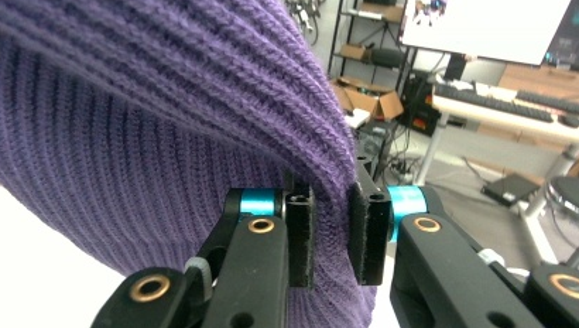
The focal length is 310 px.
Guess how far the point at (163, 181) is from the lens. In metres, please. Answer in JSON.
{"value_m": 0.106}
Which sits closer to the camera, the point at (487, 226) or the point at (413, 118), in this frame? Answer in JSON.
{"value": "point at (487, 226)"}
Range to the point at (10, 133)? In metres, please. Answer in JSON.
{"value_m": 0.091}
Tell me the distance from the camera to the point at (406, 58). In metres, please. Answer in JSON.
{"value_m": 2.688}
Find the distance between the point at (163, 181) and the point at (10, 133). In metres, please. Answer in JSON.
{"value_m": 0.044}
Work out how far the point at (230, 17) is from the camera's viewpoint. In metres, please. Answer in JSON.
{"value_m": 0.075}
